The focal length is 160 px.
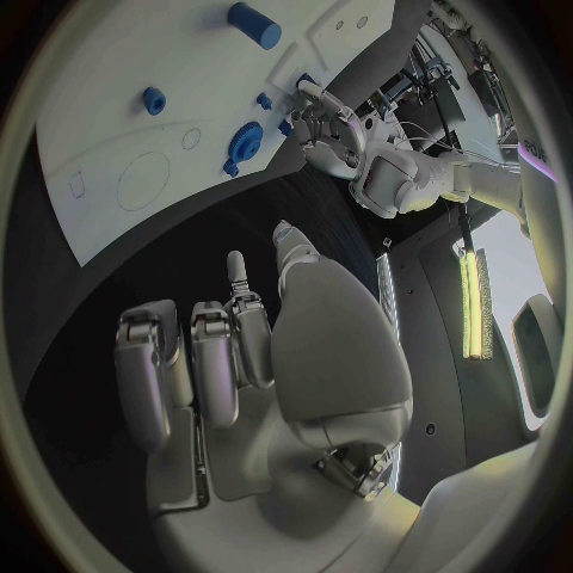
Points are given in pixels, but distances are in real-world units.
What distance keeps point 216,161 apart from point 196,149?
0.055 meters

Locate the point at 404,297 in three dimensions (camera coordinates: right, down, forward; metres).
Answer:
(1.523, 0.108, 1.676)

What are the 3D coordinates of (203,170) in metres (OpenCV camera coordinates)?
(-0.114, -0.135, 0.191)

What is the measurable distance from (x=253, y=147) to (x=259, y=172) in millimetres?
192

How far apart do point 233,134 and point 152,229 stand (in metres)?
0.172

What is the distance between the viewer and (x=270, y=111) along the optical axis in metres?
0.192

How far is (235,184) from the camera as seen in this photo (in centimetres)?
33.4

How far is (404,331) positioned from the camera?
4.693 ft

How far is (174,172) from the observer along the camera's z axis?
0.485 feet

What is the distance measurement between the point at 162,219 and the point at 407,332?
199.3 cm

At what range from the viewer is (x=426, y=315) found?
1.287m

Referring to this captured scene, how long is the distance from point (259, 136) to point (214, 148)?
7.6cm

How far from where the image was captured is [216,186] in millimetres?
278

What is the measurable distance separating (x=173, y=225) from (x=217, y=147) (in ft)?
0.475

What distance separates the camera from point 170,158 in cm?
12.5

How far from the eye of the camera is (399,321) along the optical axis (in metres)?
1.556

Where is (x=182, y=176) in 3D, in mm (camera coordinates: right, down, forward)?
(-130, -115, 164)

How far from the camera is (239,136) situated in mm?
183
